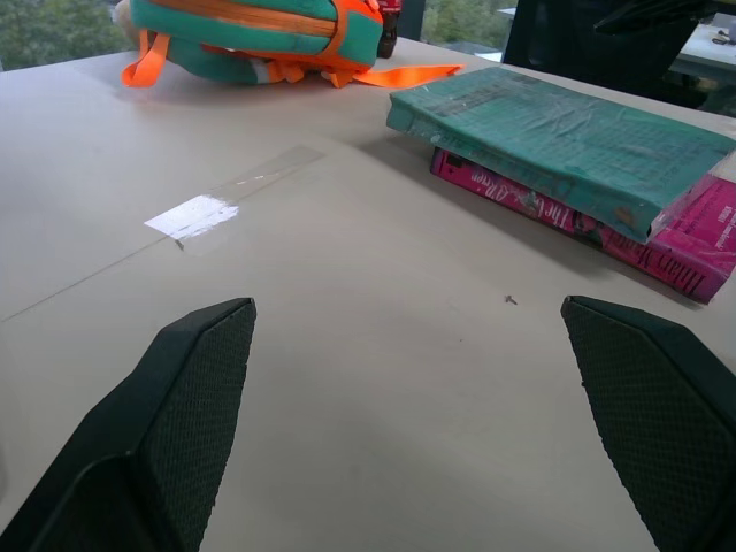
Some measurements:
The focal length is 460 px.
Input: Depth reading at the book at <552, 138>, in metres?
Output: 0.339 m
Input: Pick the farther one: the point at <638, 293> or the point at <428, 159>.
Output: The point at <428, 159>
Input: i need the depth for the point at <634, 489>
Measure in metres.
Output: 0.075 m
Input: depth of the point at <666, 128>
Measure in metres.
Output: 0.376 m
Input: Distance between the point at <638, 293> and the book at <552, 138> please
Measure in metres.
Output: 0.132 m
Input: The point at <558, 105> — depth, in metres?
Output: 0.401 m
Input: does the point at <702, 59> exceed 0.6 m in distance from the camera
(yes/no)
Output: Yes
